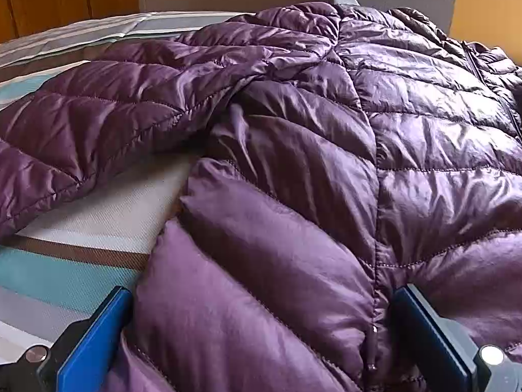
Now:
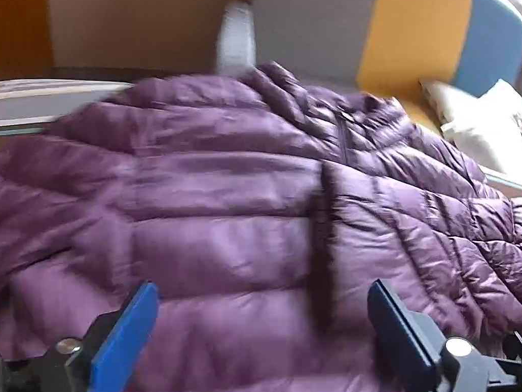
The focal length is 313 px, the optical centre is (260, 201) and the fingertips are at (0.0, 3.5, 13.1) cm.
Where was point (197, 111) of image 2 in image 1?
[366, 23]
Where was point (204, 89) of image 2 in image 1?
[365, 13]
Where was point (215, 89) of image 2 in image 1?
[372, 14]
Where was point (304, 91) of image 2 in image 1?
[435, 26]
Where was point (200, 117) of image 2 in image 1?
[370, 26]
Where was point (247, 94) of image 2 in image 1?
[395, 20]
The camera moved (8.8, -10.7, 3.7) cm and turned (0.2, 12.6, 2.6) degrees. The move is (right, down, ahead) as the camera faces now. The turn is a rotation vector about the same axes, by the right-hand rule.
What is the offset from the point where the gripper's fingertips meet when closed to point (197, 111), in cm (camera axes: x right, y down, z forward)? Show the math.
Same point in image 1: (366, 23)
Lens distortion: too large to triangulate
Estimated depth ≈ 23.9 cm
Right of the camera ≈ -5.0 cm
Down from the camera ≈ -7.1 cm
Offset = (right, down, depth) - fingertips = (-5.0, -7.1, 23.9) - (0.0, 3.5, 13.1) = (-5.0, -10.6, 10.8) cm
Would the fingertips close on that exact spot? no
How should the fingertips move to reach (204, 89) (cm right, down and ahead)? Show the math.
Same point in image 1: (365, 13)
Lens distortion: too large to triangulate
Estimated depth ≈ 25.7 cm
Right of the camera ≈ -4.9 cm
Down from the camera ≈ -9.7 cm
Offset = (right, down, depth) - fingertips = (-4.9, -9.7, 25.7) - (0.0, 3.5, 13.1) = (-4.9, -13.2, 12.6) cm
Would the fingertips close on that exact spot? no
